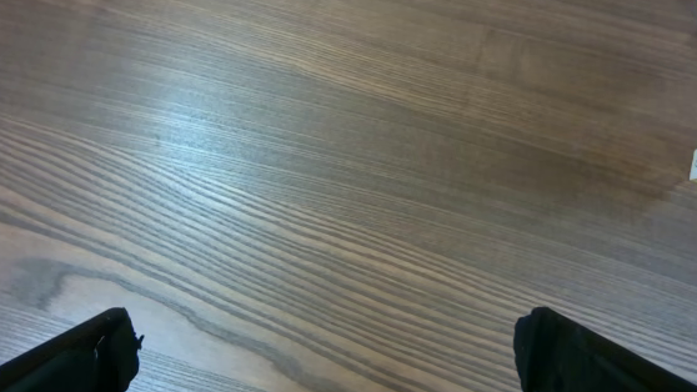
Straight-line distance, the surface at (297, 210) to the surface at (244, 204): 4.7cm.
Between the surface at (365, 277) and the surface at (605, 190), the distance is 22.6cm.
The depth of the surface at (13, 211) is 34.3cm.
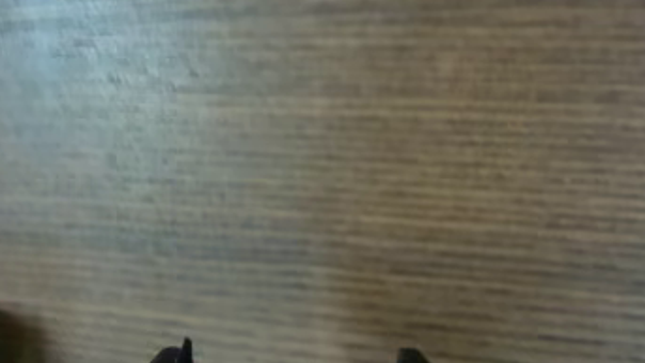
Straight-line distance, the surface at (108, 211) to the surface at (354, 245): 5.5cm.
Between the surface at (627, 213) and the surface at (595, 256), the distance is 1.0cm.
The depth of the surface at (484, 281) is 11.9cm.
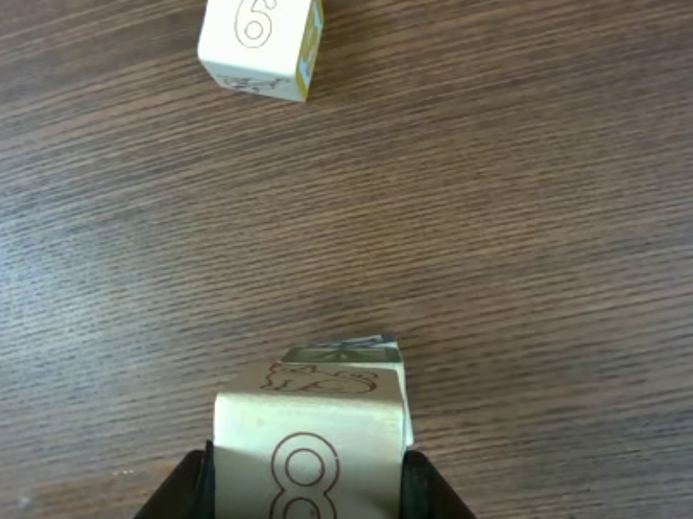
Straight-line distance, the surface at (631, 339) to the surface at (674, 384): 1.9cm.
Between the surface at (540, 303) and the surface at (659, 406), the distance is 5.0cm.
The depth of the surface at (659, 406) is 18.4cm.
